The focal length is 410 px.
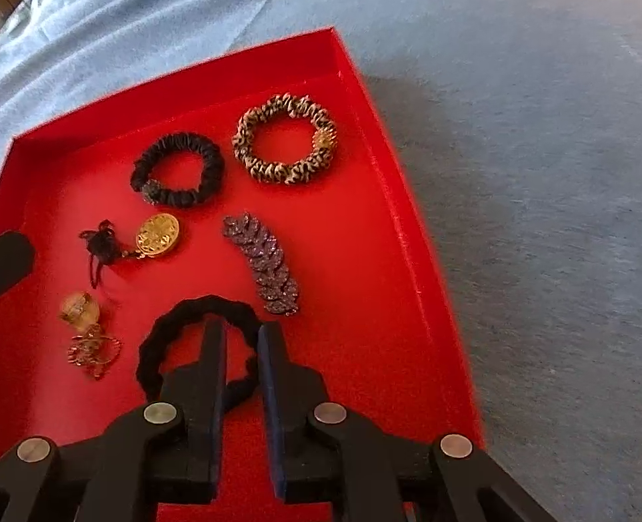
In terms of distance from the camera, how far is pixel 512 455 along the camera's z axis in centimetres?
13.4

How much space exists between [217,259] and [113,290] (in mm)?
58

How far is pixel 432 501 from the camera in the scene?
0.069 m

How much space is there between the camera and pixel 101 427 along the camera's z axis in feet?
0.515

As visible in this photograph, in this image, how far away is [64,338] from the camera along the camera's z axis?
7.08 inches

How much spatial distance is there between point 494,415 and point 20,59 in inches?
21.87

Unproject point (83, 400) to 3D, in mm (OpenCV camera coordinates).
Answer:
(-110, 70, 164)

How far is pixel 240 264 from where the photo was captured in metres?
0.188

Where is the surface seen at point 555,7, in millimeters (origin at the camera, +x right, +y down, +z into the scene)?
(207, -195, 249)

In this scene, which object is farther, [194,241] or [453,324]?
[194,241]

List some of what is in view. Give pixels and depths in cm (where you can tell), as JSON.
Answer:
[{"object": "large black scrunchie", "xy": [171, 334], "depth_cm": 17.2}, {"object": "gold filigree pendant", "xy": [157, 237], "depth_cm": 19.6}, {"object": "gold necklace", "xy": [87, 334]}, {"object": "purple beaded clip", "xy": [261, 262], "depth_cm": 17.7}, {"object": "leopard scrunchie", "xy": [288, 147], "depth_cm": 21.6}, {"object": "small black scrunchie", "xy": [177, 169], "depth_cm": 22.1}]

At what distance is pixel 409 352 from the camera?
0.160m

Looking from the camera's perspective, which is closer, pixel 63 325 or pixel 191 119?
pixel 63 325

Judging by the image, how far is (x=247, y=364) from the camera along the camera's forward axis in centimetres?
16.2

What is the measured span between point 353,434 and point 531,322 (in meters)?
0.116

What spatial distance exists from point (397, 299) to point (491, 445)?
7.3 cm

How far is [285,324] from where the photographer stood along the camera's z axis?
17.2cm

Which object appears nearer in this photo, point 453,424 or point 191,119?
point 453,424
